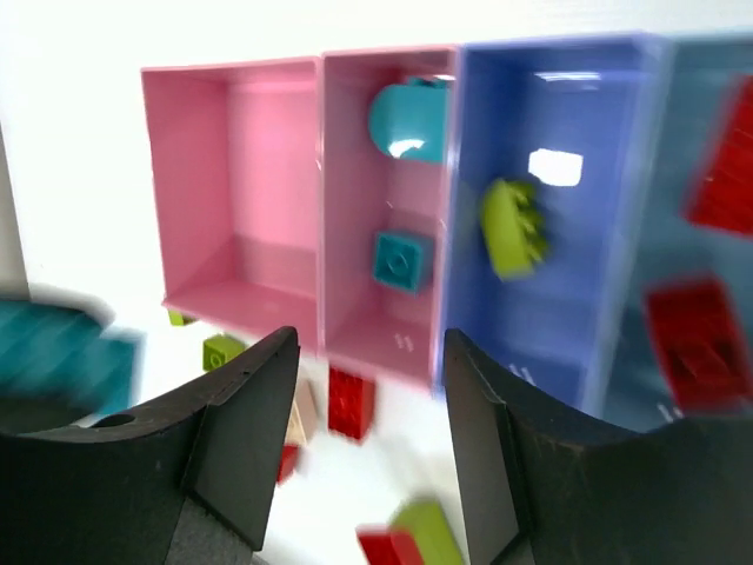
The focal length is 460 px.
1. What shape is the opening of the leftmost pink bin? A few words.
roughly rectangular
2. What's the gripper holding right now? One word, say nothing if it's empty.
nothing
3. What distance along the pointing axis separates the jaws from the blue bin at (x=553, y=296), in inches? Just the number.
3.4
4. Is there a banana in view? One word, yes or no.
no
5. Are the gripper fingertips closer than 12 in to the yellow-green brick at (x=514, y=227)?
Yep
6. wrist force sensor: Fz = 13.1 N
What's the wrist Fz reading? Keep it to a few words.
13.1 N
